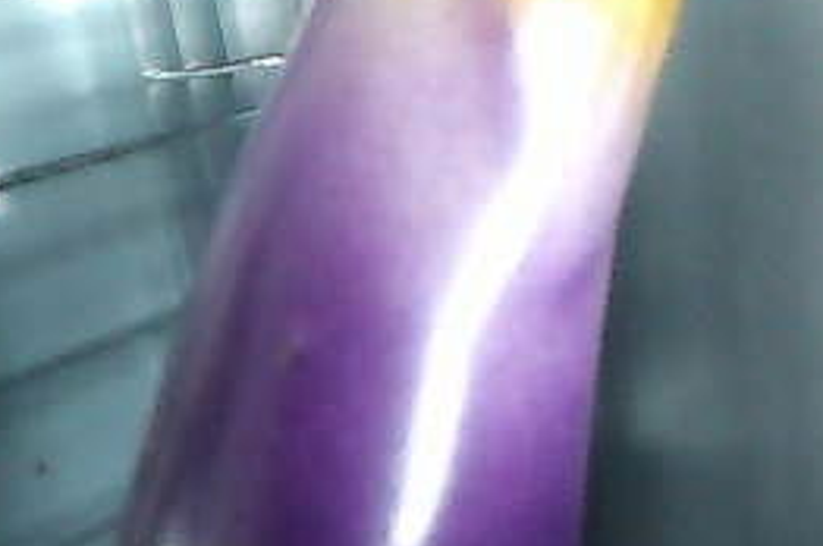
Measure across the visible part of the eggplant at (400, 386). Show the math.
Real span ≈ 2.9 cm
Edges: (175, 353), (591, 414)
Span in pixels = √((591 - 175)² + (414 - 353)²) = 420 px
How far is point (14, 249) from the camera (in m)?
0.253
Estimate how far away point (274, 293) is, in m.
0.091
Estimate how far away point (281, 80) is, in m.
0.100
